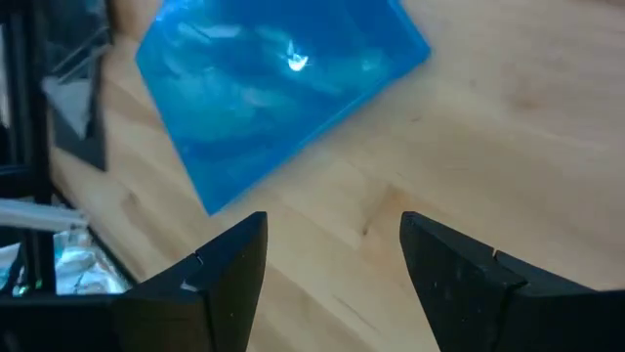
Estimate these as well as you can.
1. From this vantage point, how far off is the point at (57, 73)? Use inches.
The camera sees the point at (57, 73) at a depth of 13.0 in.
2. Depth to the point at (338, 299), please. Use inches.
Looking through the camera, the point at (338, 299) is about 7.3 in away.
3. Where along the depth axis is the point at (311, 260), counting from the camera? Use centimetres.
The point at (311, 260) lies at roughly 19.1 cm from the camera.
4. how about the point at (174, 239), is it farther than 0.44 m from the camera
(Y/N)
N
